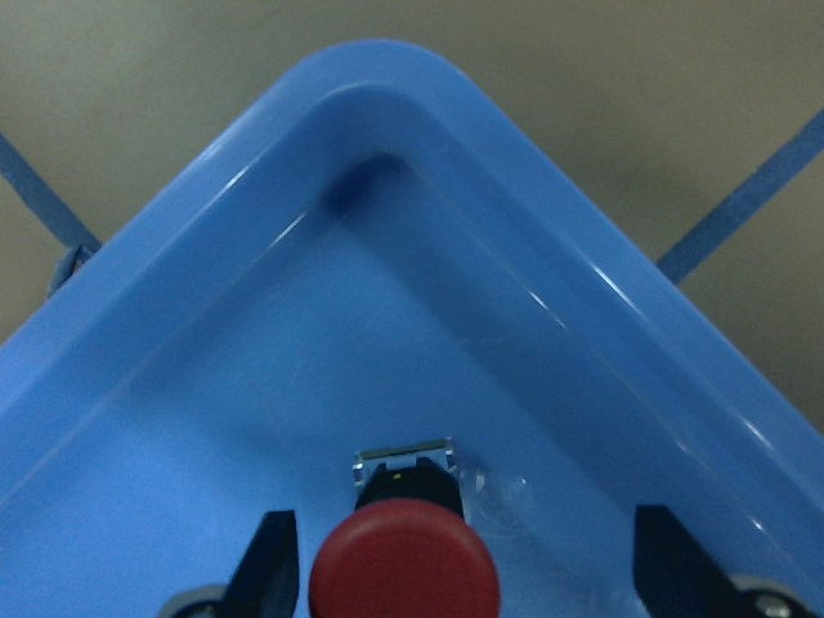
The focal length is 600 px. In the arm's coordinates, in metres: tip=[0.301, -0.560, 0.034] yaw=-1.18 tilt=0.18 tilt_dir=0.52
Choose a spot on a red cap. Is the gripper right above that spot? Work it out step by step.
Red cap: pixel (404, 559)
Going straight down, the gripper lands at: (462, 525)
Offset right in the picture ≈ -0.013 m
Offset up in the picture ≈ 0.006 m (as if seen from straight overhead; perspective puts the point's pixel below the landing spot)
Picture right, in the arm's axes = (cos(yaw), sin(yaw)) = (cos(-1.18), sin(-1.18)) = (0.381, -0.925)
Picture up, in the arm's axes = (-sin(yaw), cos(yaw)) = (0.925, 0.381)
Move = offset right * picture right + offset up * picture up = -0.013 * (0.381, -0.925) + 0.006 * (0.925, 0.381) = (0.001, 0.014) m
Target = tip + move = (0.301, -0.560) + (0.001, 0.014) = (0.302, -0.546) m
Distance to move = sqrt(0.001^2 + 0.014^2) = 0.014 m
Lined up (within 0.02 m)? 0.014 < 0.02, so yes
